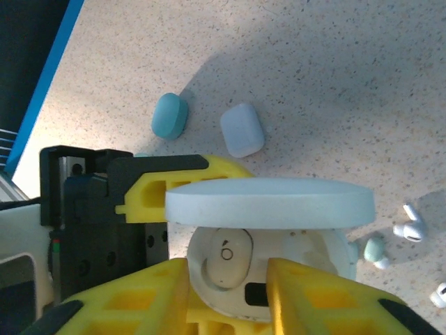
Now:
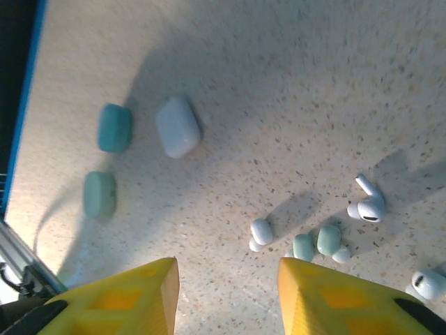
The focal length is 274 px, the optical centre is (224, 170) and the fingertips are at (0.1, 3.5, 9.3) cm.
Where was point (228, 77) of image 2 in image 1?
[298, 97]
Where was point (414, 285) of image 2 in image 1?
[439, 293]
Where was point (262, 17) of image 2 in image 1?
[339, 54]
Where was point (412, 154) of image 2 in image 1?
out of view
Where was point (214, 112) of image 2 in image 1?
[279, 124]
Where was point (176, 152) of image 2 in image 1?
[238, 152]
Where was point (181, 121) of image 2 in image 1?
[249, 126]
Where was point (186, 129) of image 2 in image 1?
[253, 134]
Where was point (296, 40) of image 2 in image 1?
[368, 82]
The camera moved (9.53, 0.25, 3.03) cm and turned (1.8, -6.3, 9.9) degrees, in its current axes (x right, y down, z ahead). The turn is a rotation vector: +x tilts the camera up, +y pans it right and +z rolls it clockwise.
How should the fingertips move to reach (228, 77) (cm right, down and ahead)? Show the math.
In image 1: (298, 97)
Lens distortion: small
Without the rotation = (298, 97) rotated by (-1.8, 6.3, -9.9) degrees = (317, 89)
Shift in x = 317 − 228 = 89 px
Pixels from centre = 317 − 224 = 93 px
Depth = (focal length × move right − pixels from centre × move ahead) ÷ shift = (274 × 9.53 − 93 × 3.03) ÷ 89 = (2611.22 − 281.79) ÷ 89 = 2329.43 ÷ 89 = 26.2 cm
Right of the camera = (x − centre x) × depth ÷ focal length = (228 − 224) × 26.2 ÷ 274 = 0.4 cm
Down from the camera = (y − centre y) × depth ÷ focal length = (77 − 170) × 26.2 ÷ 274 = -8.9 cm
Offset = (right, down, depth) − fingertips = (0.4, -8.9, 26.2) − (0.1, 3.5, 9.3) = (0.3, -12.4, 16.9) cm
Is that point where the fingertips would close? no
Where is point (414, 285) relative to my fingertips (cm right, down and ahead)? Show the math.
In image 1: (439, 293)
Lens distortion: small
Without the rotation = (439, 293) rotated by (-1.8, 6.3, -9.9) degrees = (518, 271)
Shift in x = 518 − 414 = 104 px
Pixels from centre = 518 − 224 = 294 px
Depth = (focal length × move right − pixels from centre × move ahead) ÷ shift = (274 × 9.53 − 294 × 3.03) ÷ 104 = (2611.22 − 890.82) ÷ 104 = 1720.4 ÷ 104 = 16.5 cm
Right of the camera ≈ 11.6 cm
Down from the camera ≈ 7.1 cm
Offset = (right, down, depth) − fingertips = (11.6, 7.1, 16.5) − (0.1, 3.5, 9.3) = (11.5, 3.6, 7.2) cm
Is that point where the fingertips would close? no
